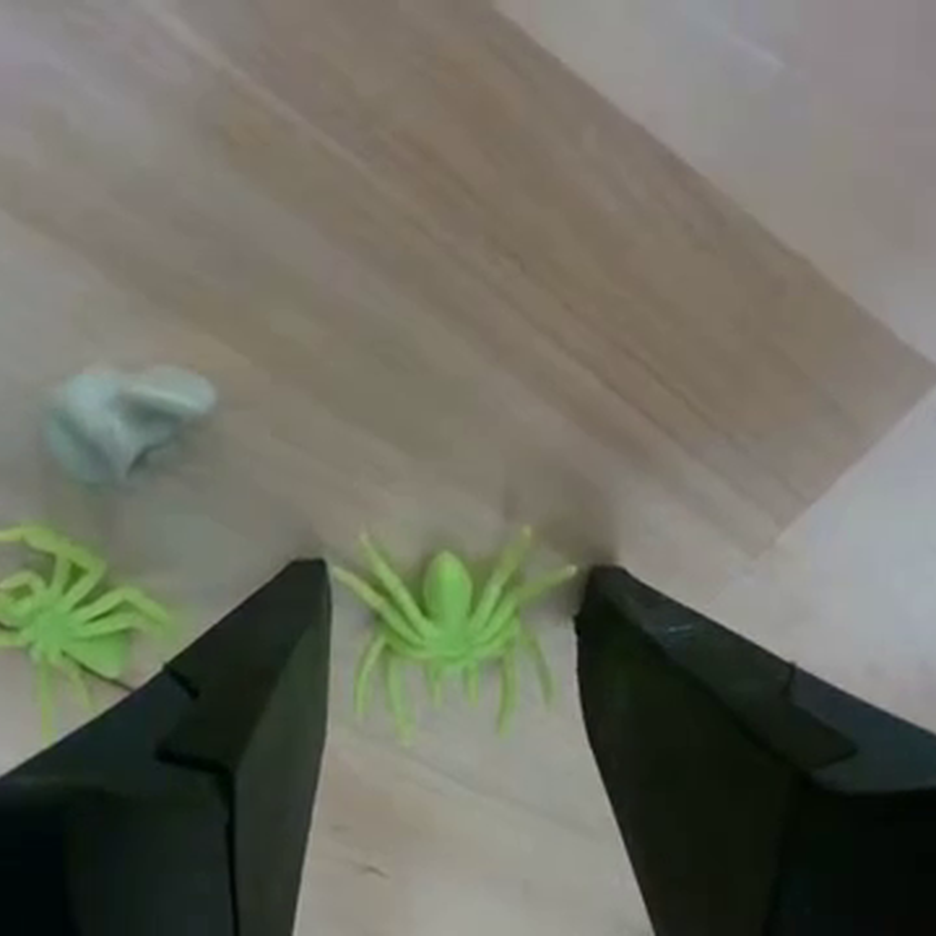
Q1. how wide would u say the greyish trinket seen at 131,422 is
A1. roughly 0.011 m

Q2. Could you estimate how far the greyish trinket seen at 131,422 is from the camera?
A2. roughly 0.098 m

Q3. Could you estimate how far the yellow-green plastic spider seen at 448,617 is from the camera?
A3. roughly 0.108 m

